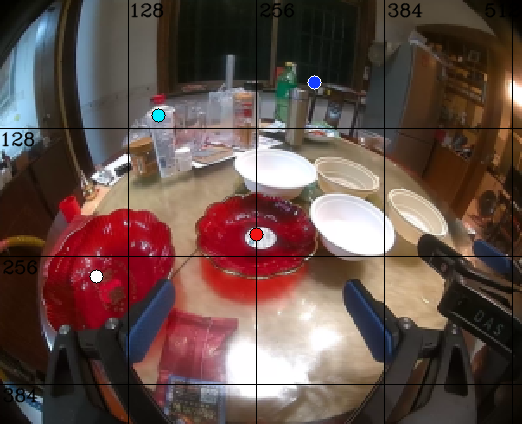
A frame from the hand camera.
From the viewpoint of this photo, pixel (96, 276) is 0.202 m away.
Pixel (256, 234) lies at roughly 0.286 m from the camera.
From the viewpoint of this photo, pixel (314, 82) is 1.278 m away.
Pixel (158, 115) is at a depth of 0.332 m.
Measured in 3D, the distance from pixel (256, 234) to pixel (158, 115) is 0.313 m.
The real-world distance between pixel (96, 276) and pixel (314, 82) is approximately 1.723 m.
